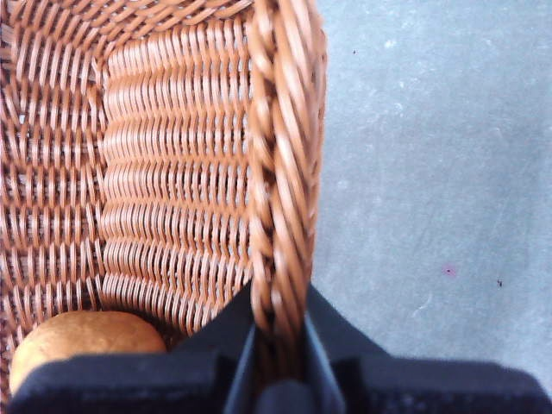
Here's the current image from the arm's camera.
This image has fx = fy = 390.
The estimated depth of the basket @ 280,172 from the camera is 9.4cm.
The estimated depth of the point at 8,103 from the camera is 19.8cm.
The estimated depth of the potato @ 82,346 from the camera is 16.8cm.
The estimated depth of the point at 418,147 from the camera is 37.5cm.
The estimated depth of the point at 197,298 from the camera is 17.9cm.
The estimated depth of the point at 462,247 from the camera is 32.3cm.
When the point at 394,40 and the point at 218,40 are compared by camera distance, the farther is the point at 394,40.
